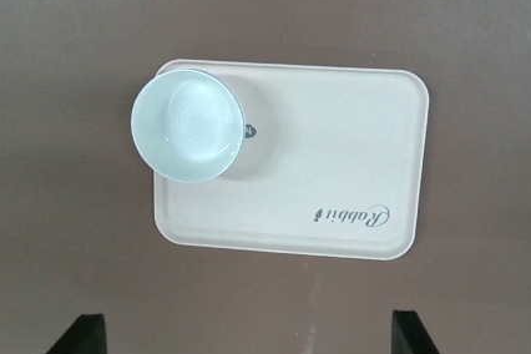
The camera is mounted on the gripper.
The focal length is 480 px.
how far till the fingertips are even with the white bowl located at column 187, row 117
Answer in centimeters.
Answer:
38.1 centimeters
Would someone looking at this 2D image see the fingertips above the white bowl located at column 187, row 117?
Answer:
no
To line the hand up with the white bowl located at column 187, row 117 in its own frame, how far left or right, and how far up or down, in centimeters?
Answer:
9.5 centimeters left; 5.3 centimeters up
